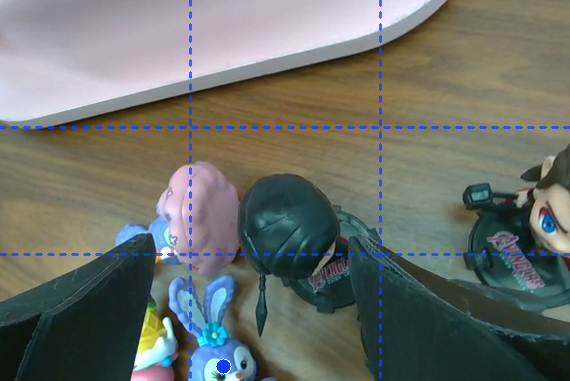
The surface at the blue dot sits 9 cm from the gripper's fingertips.
